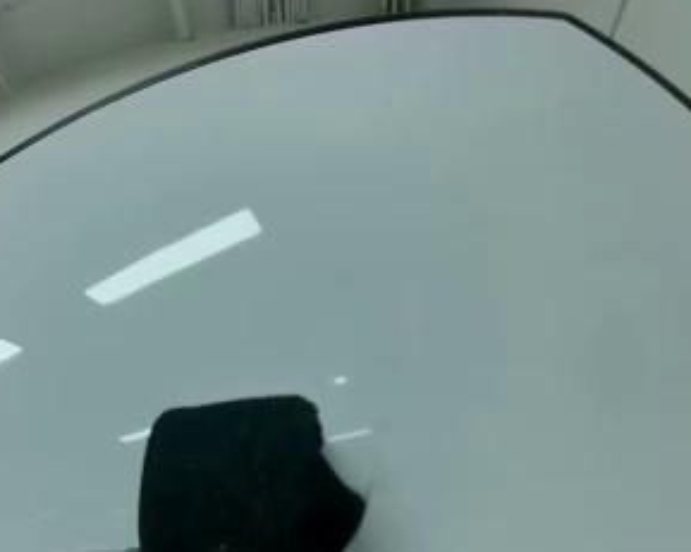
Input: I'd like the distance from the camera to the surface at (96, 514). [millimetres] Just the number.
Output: 96
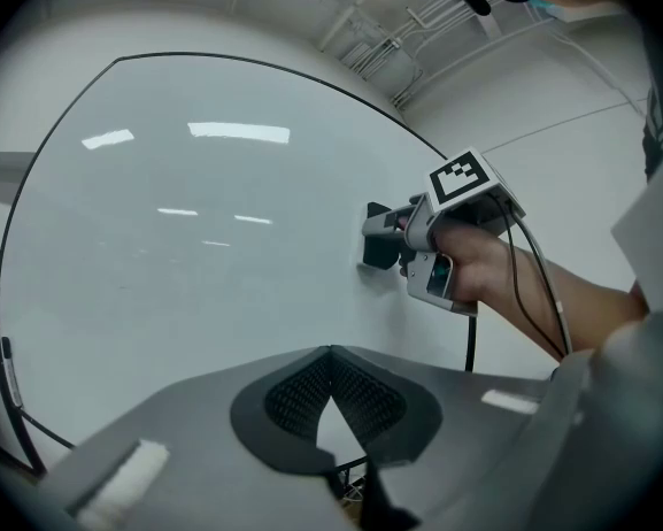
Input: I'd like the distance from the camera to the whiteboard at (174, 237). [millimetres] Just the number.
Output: 171
